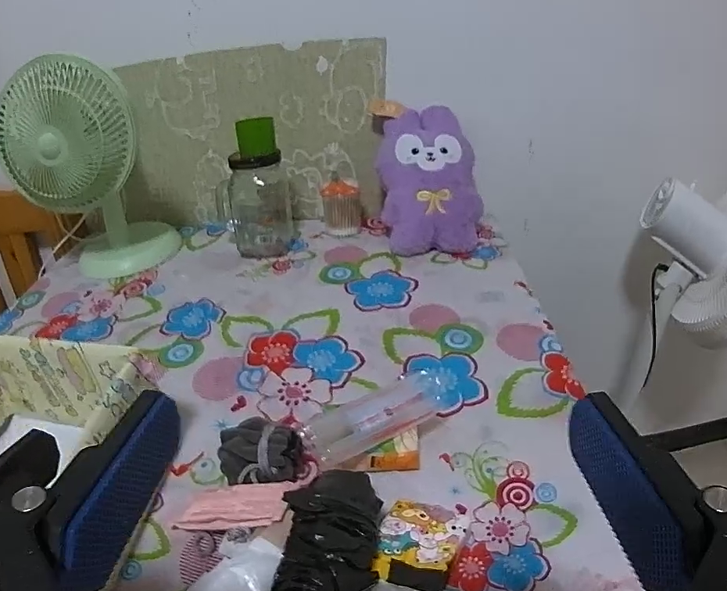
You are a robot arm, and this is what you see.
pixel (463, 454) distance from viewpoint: 34cm.
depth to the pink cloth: 28cm.
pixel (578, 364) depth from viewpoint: 92cm.
